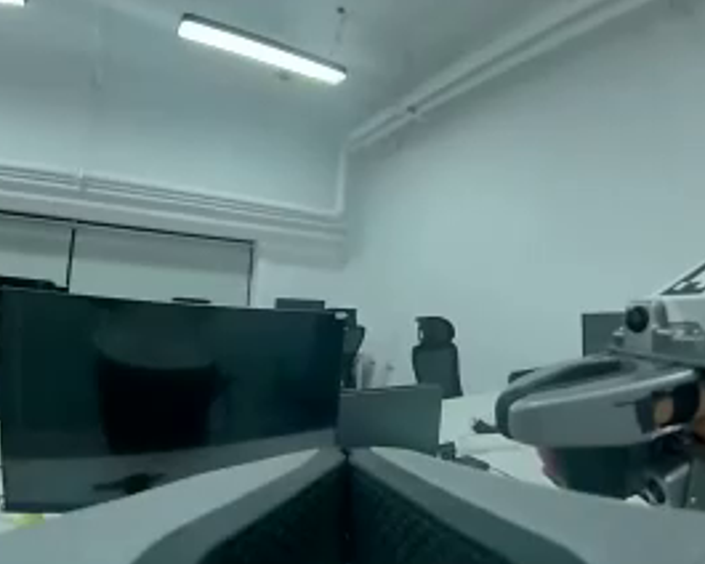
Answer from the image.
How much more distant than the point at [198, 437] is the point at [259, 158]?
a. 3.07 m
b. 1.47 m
a. 3.07 m

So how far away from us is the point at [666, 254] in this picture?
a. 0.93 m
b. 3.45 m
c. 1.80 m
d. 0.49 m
c. 1.80 m

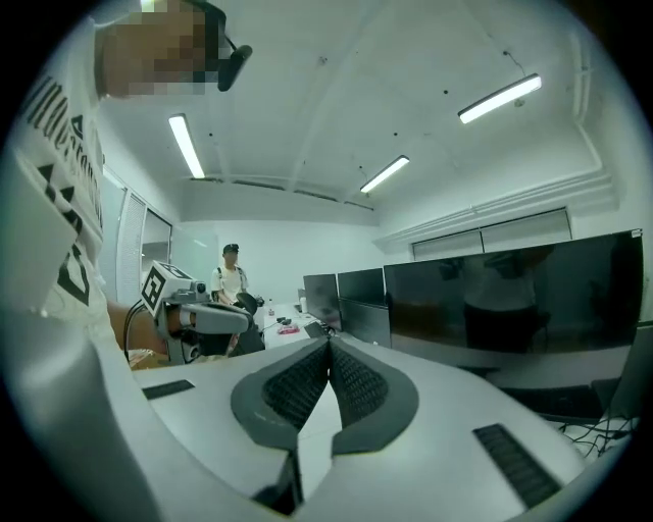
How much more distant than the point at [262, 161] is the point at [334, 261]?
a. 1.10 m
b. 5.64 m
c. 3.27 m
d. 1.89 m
a. 1.10 m

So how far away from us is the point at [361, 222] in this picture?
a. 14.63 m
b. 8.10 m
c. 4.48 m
c. 4.48 m

